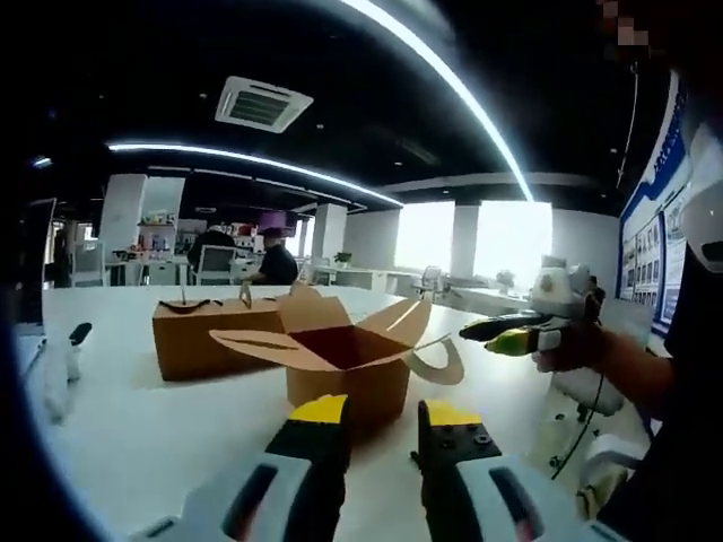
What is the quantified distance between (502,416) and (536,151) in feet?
11.339

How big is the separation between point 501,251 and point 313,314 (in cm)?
433.0

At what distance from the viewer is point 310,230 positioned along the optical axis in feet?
16.442

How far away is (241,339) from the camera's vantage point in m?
0.151

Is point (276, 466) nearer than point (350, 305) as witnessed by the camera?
Yes

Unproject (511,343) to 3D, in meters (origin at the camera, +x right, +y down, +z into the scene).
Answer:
(0.136, 0.055, 0.214)

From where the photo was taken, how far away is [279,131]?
210.6cm

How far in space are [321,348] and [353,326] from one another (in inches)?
2.03

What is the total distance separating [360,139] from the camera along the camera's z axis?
2796 mm

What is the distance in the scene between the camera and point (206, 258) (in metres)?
2.033

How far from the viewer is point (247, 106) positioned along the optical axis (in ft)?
5.034

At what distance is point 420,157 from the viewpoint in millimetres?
3213

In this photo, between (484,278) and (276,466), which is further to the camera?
(484,278)

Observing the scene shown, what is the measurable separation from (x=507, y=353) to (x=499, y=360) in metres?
0.251

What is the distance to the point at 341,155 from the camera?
326.0 cm

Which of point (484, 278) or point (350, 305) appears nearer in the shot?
point (350, 305)

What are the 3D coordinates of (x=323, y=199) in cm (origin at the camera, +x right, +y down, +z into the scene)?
(-123.5, -205.1, 497.7)
